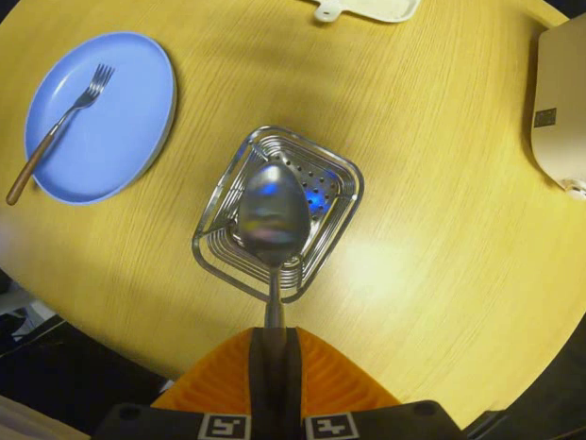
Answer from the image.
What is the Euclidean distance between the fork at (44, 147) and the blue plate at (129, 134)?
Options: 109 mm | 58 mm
109 mm
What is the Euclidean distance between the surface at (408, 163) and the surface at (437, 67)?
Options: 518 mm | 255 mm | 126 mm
126 mm
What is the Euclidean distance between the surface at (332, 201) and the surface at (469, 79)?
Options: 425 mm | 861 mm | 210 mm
210 mm
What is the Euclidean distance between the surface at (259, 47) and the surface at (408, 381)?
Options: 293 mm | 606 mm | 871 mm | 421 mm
421 mm
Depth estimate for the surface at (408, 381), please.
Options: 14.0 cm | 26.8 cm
26.8 cm
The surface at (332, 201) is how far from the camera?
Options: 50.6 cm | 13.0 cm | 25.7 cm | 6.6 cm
25.7 cm
